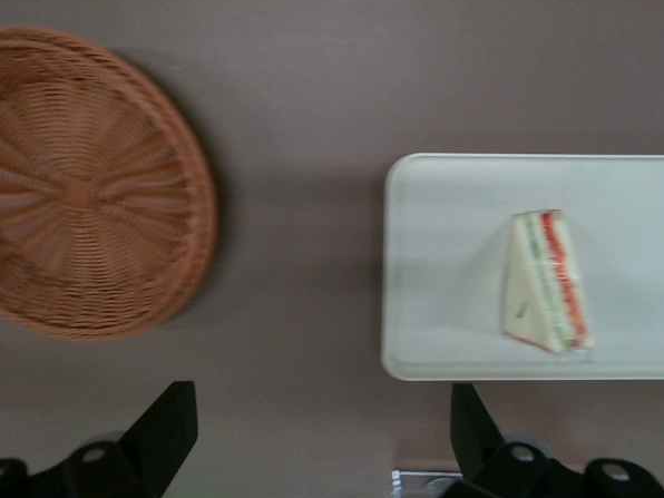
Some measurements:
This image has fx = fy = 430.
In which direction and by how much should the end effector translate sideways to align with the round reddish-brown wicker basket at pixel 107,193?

24.3 centimeters left

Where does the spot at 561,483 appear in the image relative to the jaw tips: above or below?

below

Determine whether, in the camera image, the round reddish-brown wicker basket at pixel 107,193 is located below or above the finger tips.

above

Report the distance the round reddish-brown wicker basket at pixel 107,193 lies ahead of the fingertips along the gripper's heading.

28.9 centimeters

